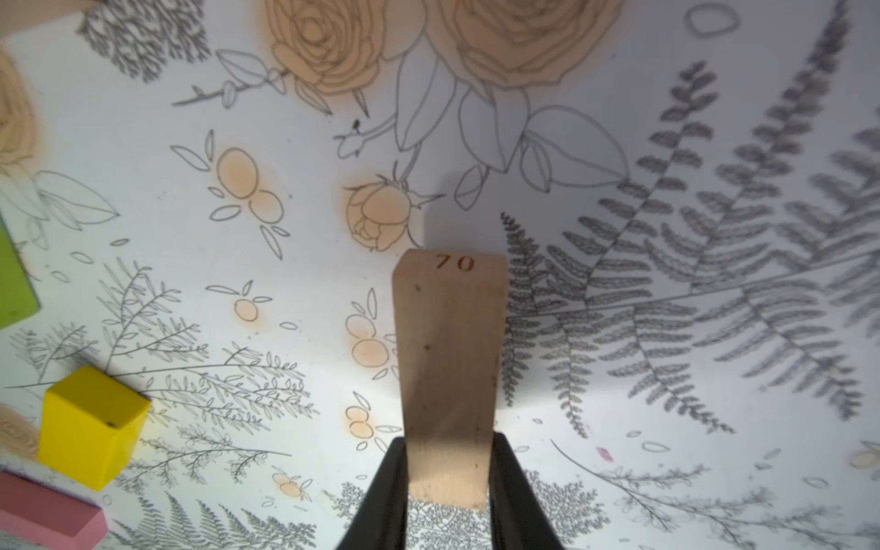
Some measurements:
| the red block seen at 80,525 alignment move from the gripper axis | left 0.210 metres, down 0.110 metres |
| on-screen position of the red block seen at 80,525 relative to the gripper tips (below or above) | below |
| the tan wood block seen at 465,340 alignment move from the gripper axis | right 0.005 metres, up 0.043 metres |
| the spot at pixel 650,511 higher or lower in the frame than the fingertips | lower |
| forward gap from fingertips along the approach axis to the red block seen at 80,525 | 0.034 metres |
